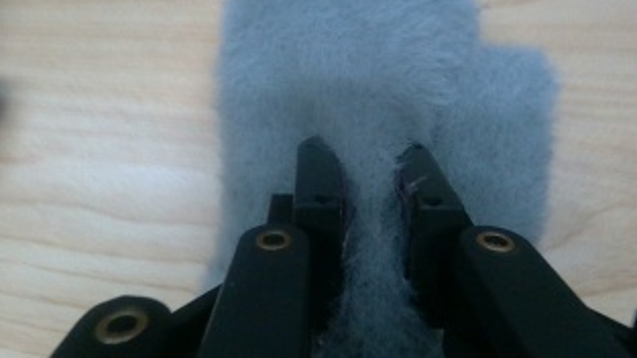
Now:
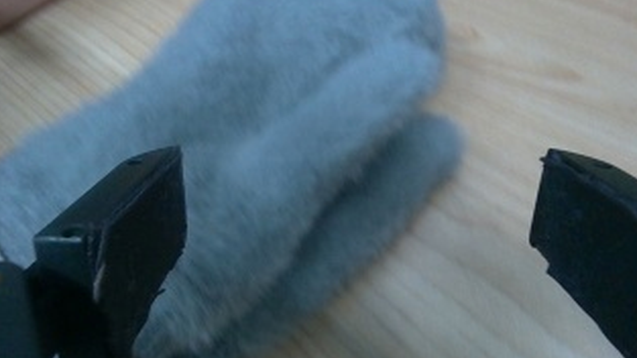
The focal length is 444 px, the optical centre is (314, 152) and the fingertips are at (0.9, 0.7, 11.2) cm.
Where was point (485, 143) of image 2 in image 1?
[37, 70]
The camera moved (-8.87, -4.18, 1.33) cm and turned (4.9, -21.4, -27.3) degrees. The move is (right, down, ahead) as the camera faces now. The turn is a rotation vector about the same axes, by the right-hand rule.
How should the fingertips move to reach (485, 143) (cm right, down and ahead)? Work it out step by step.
Same point in image 1: (37, 70)
Lens distortion: small
With the camera's turn undone = (37, 70) rotated by (-4.9, 21.4, 27.3) degrees = (277, 50)
Disparity in x = 277 − 485 = -208 px
Pixels from centre = 277 − 314 = -37 px
Depth = (focal length × move right − pixels from centre × move ahead) / disparity = (444 × (-8.87) − (-37) × 1.33) / (-208) = (-3938.28 − (-49.21)) / (-208) = -3889.07 / (-208) = 18.7 cm
Right of the camera = (x − centre x) × depth / focal length = (485 − 314) × 18.7 / 444 = 7.2 cm
Down from the camera = (y − centre y) × depth / focal length = (143 − 152) × 18.7 / 444 = -0.4 cm
Offset = (right, down, depth) − fingertips = (7.2, -0.4, 18.7) − (0.9, 0.7, 11.2) = (6.3, -1.1, 7.5) cm
Between the fingers? no
